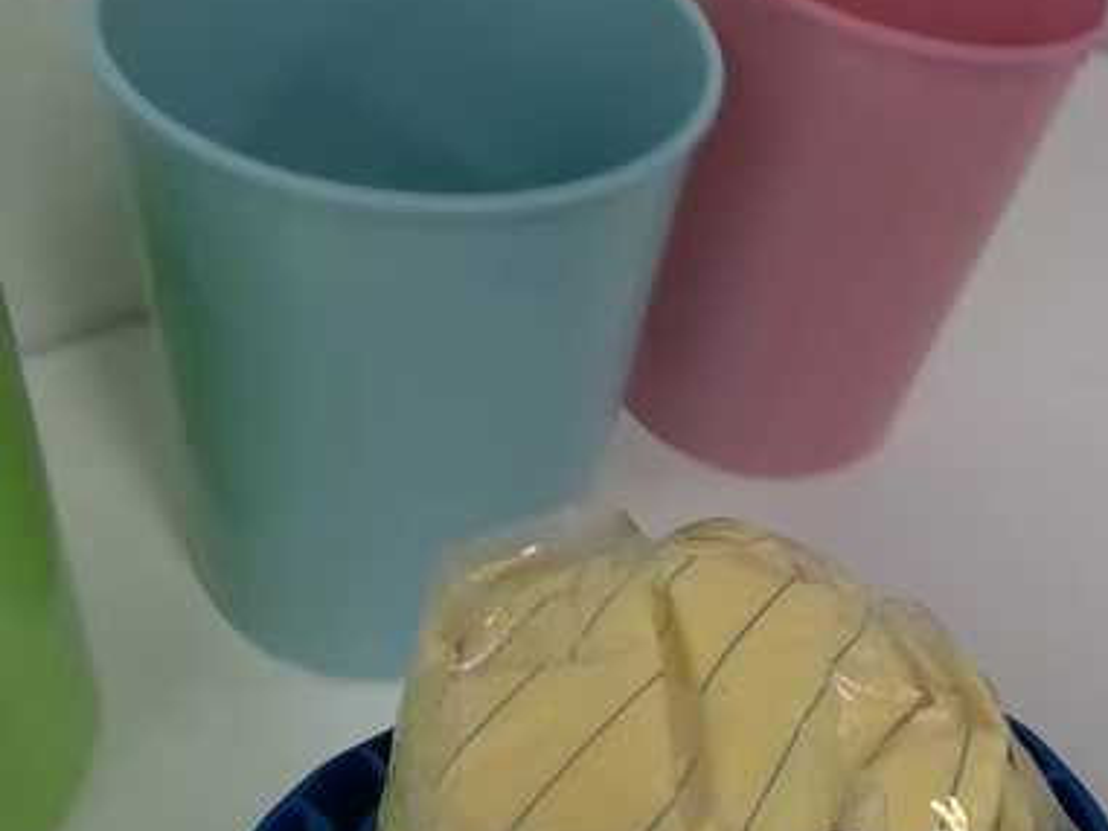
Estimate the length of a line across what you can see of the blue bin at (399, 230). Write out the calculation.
Actual size ≈ 13.9 cm
Opposite edges: (156, 315), (669, 212)
Size in the image = sqrt((669 - 156)^2 + (315 - 212)^2) = 523 px
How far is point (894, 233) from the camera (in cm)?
41.1
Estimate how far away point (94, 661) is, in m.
0.39
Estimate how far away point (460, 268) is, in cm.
26.1
